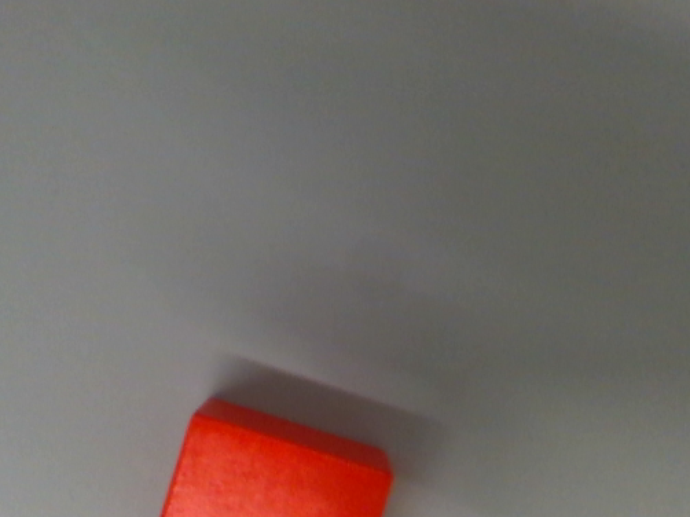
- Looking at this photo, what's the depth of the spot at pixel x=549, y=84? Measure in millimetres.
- 196 millimeters
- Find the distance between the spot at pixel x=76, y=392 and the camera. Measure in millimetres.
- 195 millimeters
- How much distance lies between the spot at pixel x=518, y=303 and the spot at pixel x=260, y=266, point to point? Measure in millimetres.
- 61 millimeters
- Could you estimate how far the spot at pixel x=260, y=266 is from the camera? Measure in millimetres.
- 195 millimeters
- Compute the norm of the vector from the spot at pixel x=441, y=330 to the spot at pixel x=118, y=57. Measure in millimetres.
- 98 millimeters
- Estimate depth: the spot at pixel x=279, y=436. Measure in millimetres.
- 178 millimeters
